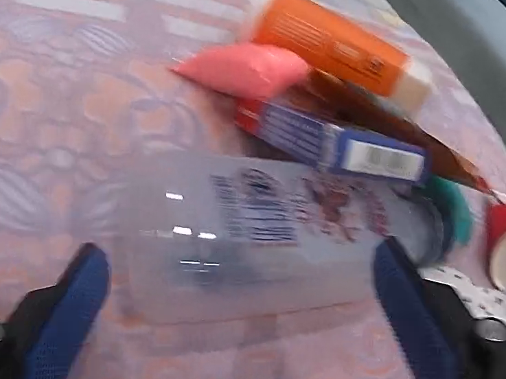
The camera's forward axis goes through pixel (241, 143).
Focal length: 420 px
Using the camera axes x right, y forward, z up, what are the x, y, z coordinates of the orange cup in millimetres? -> 51, 234, 54
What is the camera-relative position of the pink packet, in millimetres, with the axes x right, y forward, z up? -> 0, 213, 35
